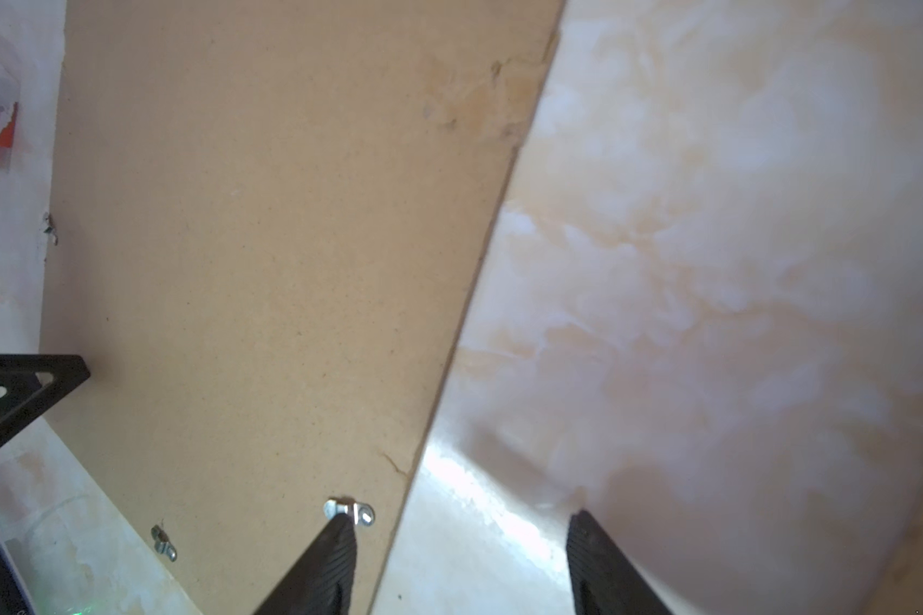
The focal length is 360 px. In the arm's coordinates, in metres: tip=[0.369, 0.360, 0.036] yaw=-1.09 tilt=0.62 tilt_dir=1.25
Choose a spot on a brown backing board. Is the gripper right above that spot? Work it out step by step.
Brown backing board: at (285, 145)
Spot straight below the gripper: (486, 493)
Error right in the image ≈ -0.084 m
Error up in the image ≈ 0.116 m
Image right, in the arm's axes = (cos(yaw), sin(yaw)) = (cos(-1.09), sin(-1.09)) = (0.462, -0.887)
Image up, in the arm's axes = (-sin(yaw), cos(yaw)) = (0.887, 0.462)
Move = error right × image right + error up × image up = -0.084 × (0.462, -0.887) + 0.116 × (0.887, 0.462) = (0.064, 0.128) m
Goal = tip + move = (0.369, 0.360) + (0.064, 0.128) = (0.433, 0.488) m
Length of the move = √(0.064² + 0.128²) = 0.143 m
Lined up (within 0.02 m)? 0.143 ≥ 0.02, so no
